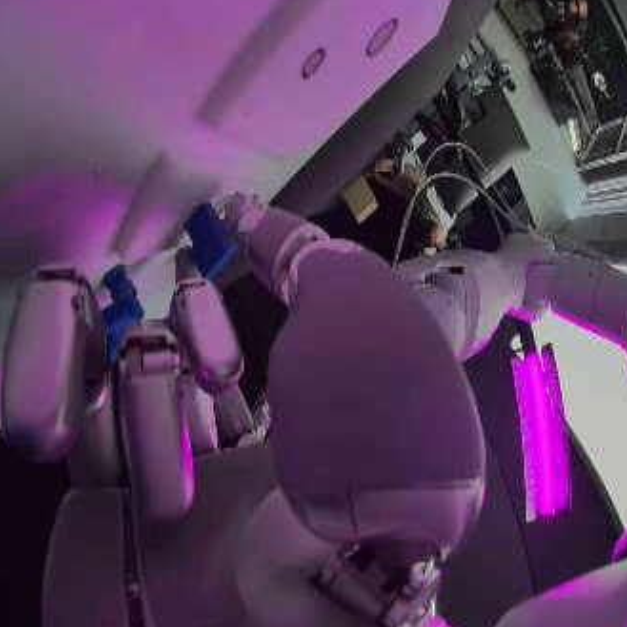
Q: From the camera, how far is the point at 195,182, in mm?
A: 102 mm
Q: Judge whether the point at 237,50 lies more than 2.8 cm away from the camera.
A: yes
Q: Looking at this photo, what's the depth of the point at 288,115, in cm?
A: 11.4 cm
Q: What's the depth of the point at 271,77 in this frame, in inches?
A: 3.1 in
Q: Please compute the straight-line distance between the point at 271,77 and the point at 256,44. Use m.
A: 0.016 m
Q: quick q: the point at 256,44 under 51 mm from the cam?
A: no
